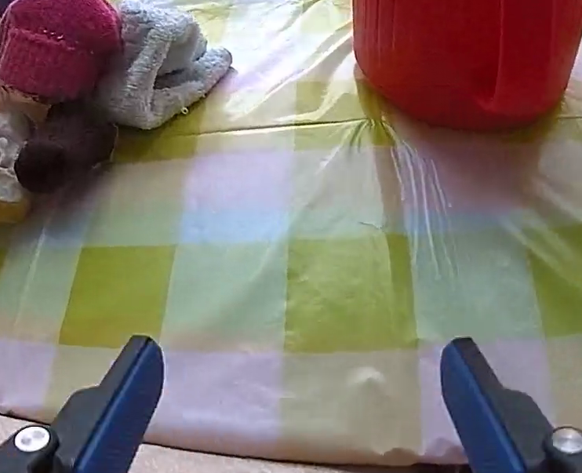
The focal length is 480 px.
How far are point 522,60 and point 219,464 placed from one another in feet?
0.64

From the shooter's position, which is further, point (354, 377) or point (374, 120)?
point (374, 120)

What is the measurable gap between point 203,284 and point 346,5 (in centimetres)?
23.5

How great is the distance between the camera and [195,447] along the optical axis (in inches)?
7.20

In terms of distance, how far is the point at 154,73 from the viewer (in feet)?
0.82

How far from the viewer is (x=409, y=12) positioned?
20.2 cm

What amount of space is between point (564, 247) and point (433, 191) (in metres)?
0.07

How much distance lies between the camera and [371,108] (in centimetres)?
26.5

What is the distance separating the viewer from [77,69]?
0.25 meters

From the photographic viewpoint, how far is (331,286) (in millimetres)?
211

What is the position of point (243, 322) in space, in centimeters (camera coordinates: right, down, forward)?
(-2.1, 3.7, 20.8)

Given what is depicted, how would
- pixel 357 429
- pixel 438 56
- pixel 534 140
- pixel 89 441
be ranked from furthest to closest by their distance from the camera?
1. pixel 534 140
2. pixel 438 56
3. pixel 357 429
4. pixel 89 441

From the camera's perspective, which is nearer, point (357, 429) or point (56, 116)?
point (357, 429)

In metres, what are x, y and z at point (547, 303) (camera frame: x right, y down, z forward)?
(0.113, 0.031, 0.190)

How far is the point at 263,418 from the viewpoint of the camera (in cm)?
18.4

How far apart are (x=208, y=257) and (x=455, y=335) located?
0.389ft

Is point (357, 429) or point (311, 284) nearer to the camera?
point (357, 429)

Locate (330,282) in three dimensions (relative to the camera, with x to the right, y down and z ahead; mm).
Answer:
(17, 20, 212)

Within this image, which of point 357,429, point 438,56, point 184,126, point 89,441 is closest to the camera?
point 89,441

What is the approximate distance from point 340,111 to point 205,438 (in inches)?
7.31

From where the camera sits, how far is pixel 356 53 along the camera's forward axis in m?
0.27

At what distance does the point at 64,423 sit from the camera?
0.08 metres

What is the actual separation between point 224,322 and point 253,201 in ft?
0.21
